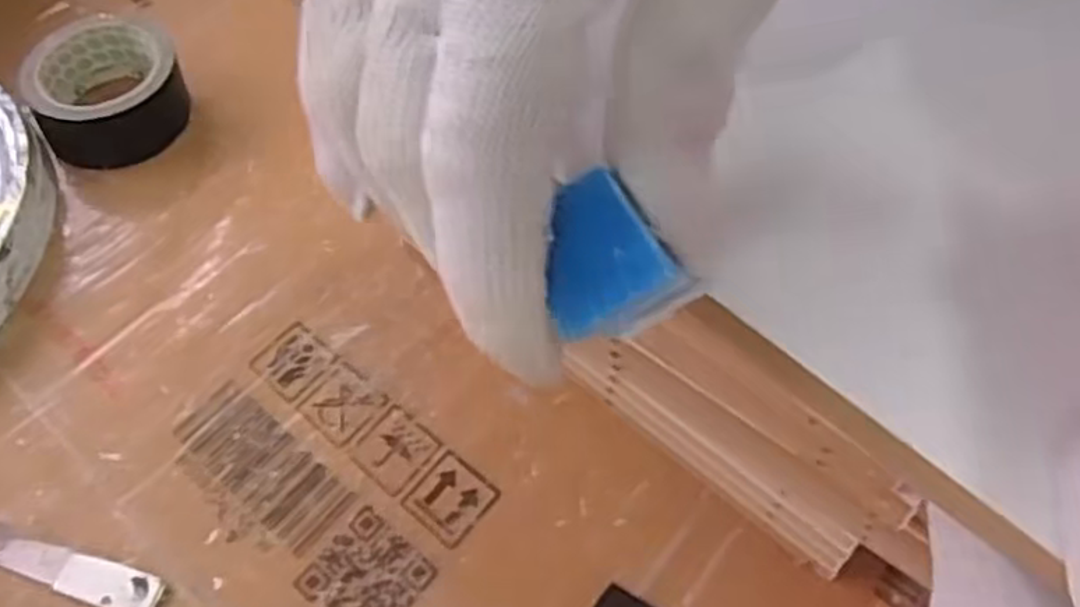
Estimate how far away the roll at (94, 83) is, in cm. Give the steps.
Endpoints: (20, 92), (189, 92)
Real size ≈ 11.3 cm
Size in pixels = 189 - 20 = 169 px
Focal length ≈ 920 px
Distance from the camera = focal length * real size / size in pixels = 920 * 11.3 / 169 = 61.5 cm
